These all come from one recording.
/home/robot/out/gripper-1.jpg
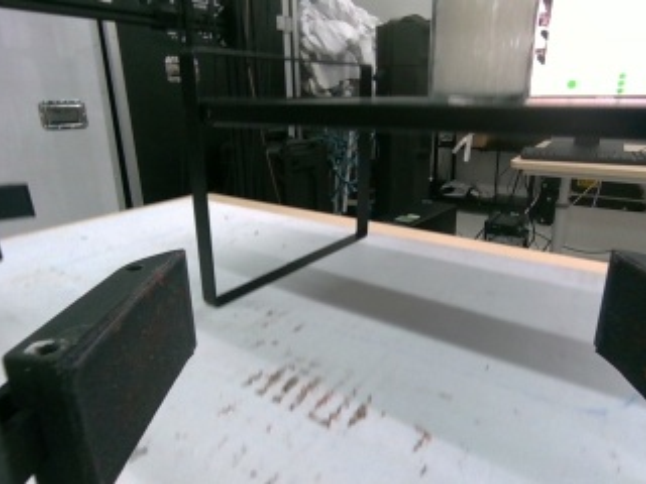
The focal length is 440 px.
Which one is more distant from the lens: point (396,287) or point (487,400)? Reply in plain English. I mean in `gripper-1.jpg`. Seen from the camera, of point (396,287) and point (487,400) the further one is point (396,287).
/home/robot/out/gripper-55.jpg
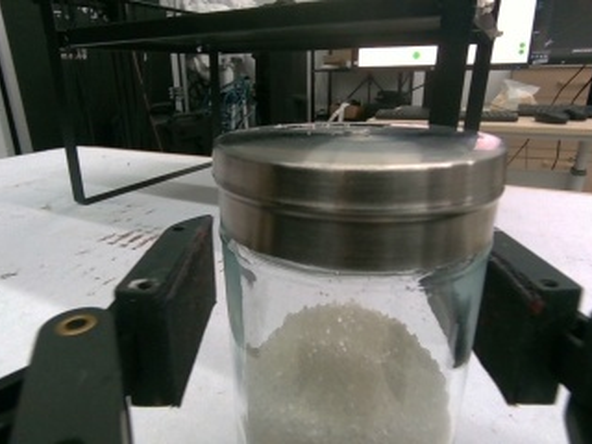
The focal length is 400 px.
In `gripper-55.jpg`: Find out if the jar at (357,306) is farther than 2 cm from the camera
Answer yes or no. Yes.
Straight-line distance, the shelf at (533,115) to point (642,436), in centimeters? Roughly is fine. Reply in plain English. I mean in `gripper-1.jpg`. In the real scene, the shelf at (533,115) and point (642,436) are separated by 16 cm, point to point.
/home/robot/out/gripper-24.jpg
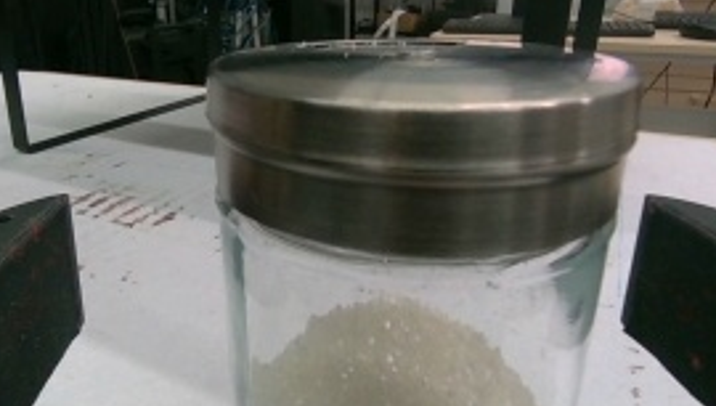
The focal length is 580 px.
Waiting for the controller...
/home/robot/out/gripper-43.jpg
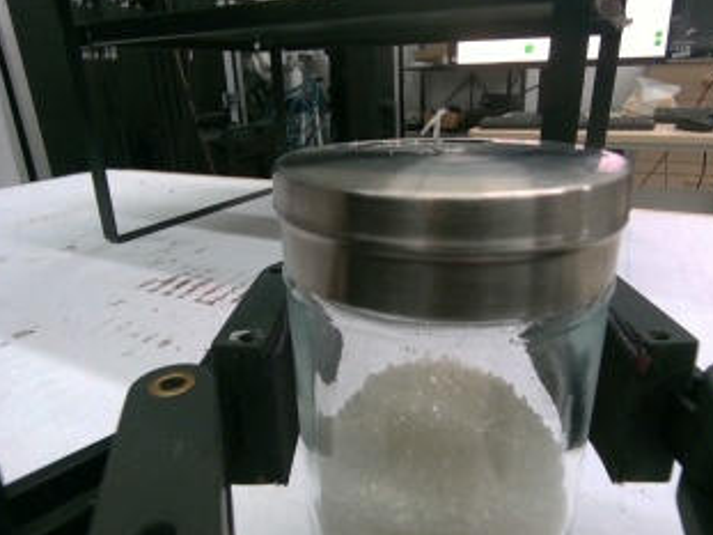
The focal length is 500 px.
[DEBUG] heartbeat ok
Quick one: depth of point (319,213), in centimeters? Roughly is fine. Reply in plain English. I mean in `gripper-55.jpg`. As far as I can tell, point (319,213) is 4 cm from the camera.
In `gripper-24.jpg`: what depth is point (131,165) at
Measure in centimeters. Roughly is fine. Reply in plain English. Seen from the camera, point (131,165) lies at a depth of 34 cm.
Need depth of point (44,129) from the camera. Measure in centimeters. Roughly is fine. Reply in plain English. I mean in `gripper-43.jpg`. The distance between the lens and point (44,129) is 184 cm.
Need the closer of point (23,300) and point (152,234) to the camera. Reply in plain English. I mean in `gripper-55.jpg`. Comparing how far point (23,300) and point (152,234) are from the camera, the nearer is point (23,300).
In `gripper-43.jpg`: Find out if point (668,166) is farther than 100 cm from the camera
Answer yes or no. Yes.
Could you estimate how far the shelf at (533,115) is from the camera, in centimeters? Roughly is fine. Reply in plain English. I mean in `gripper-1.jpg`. From where the picture was taken, the shelf at (533,115) is about 17 cm away.
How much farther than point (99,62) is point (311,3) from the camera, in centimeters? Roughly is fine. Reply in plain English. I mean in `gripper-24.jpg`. The difference in camera distance, point (311,3) minus point (99,62), is 107 cm.
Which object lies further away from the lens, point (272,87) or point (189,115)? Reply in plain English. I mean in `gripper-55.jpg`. Of the pair point (272,87) and point (189,115), the one farther out is point (272,87).
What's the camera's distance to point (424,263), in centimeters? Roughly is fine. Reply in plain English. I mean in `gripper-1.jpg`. Point (424,263) appears at a camera distance of 41 cm.
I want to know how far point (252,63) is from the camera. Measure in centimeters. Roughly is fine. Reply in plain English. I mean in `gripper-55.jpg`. The camera's distance to point (252,63) comes out to 264 cm.
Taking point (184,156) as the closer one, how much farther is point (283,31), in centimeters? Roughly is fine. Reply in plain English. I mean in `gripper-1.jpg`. The offset in depth of point (283,31) relative to point (184,156) is 33 cm.
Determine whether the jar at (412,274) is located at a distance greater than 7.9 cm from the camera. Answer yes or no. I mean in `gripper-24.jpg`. No.
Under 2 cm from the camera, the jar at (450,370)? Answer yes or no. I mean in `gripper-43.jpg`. No.
